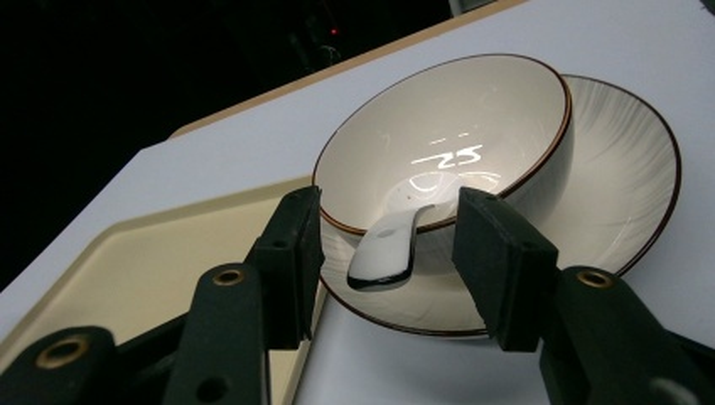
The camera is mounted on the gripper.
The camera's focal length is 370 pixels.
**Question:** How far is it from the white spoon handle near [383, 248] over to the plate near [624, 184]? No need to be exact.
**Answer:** 135 mm or so.

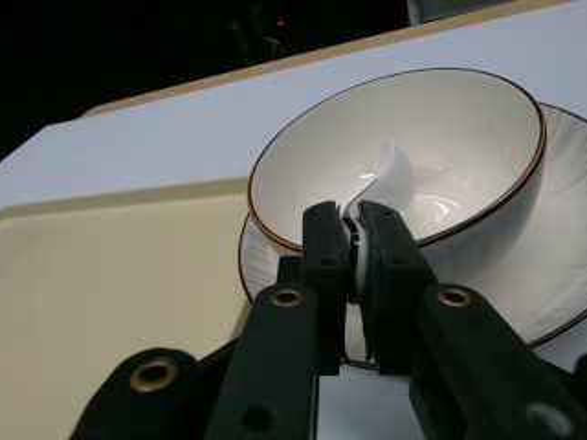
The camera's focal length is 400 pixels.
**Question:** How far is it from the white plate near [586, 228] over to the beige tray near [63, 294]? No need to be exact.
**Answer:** 324 mm or so.

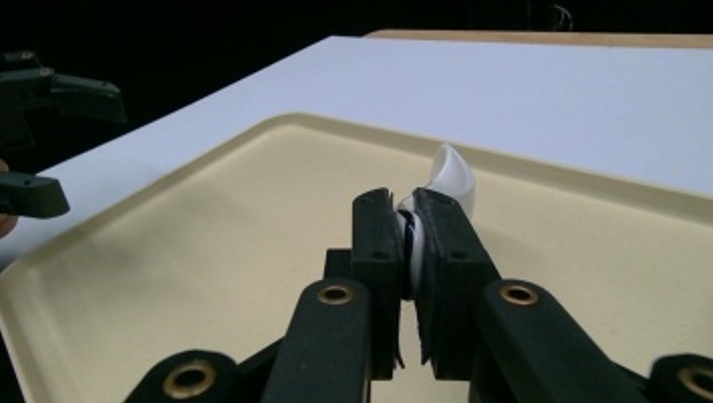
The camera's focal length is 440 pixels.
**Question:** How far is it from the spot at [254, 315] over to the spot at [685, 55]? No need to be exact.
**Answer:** 388 mm or so.

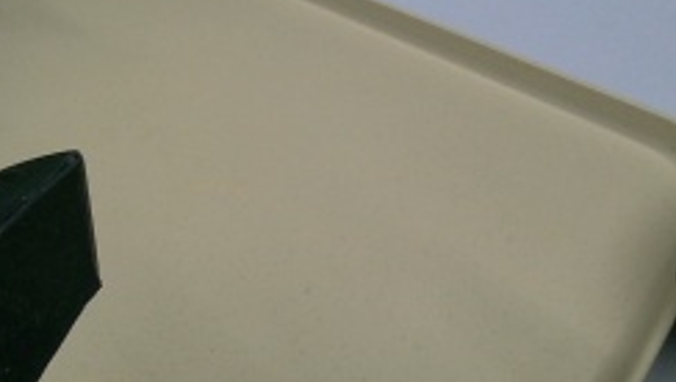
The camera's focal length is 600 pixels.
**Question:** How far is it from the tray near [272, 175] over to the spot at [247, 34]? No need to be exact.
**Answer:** 105 mm or so.

